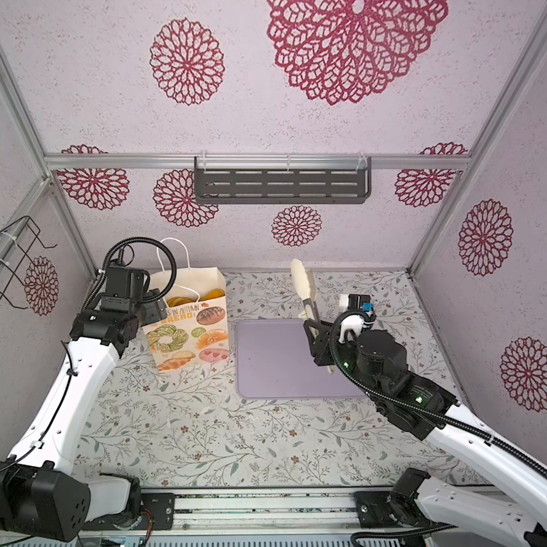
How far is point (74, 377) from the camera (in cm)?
46.4
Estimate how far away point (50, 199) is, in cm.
101.4
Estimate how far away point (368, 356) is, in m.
0.515
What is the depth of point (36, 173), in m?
0.942
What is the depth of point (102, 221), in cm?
111.4
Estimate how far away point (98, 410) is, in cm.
91.3
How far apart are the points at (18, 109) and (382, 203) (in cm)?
103.3
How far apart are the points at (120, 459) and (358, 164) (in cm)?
99.5
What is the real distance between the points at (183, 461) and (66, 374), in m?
0.471
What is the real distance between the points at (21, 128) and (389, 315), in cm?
117.9
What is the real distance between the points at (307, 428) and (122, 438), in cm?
47.5
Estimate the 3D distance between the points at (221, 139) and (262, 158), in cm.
12.2
